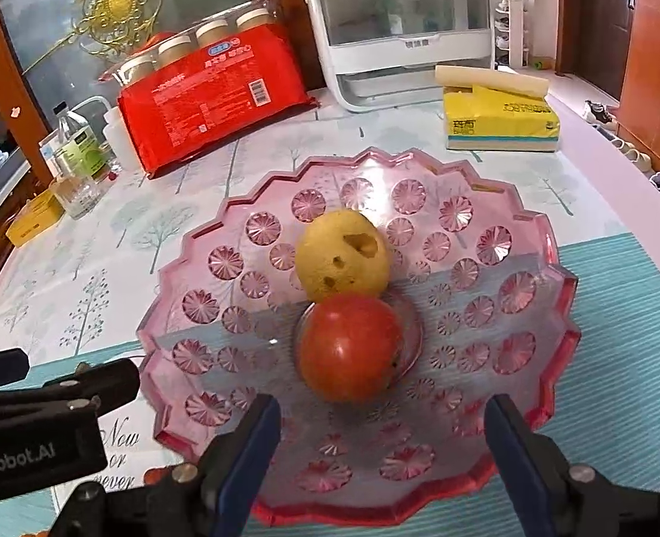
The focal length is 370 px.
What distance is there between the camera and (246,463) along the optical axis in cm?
8.0

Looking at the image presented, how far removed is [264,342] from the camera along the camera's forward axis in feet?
0.86

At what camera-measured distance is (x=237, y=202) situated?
29.5cm

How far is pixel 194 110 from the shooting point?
1.619ft

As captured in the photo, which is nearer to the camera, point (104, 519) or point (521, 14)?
point (104, 519)

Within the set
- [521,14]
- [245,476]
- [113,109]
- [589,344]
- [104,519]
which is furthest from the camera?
[521,14]

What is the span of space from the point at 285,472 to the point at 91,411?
0.11m

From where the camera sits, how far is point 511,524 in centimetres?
14.8

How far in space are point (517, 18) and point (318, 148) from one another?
9.697ft

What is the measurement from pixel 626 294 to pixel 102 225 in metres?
0.66

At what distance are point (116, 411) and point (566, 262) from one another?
40.6 centimetres

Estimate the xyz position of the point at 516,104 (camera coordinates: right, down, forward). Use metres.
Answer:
(0.203, -0.193, 0.346)

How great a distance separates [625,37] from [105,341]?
3.04 meters

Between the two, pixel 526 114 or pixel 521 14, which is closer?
pixel 526 114

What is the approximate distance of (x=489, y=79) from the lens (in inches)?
13.83

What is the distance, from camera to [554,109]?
43.2cm

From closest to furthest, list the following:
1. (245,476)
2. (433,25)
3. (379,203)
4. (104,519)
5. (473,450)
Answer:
(104,519), (245,476), (473,450), (379,203), (433,25)

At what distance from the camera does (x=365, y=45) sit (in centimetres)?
41.5

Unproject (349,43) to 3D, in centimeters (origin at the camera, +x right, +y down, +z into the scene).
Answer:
(1.6, -29.7, 41.6)

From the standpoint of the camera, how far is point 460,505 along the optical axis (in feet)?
0.54

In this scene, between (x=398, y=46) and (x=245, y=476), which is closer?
(x=245, y=476)

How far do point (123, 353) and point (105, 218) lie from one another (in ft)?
1.00

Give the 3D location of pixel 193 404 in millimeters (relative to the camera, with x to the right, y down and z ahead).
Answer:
(-84, 77, 195)
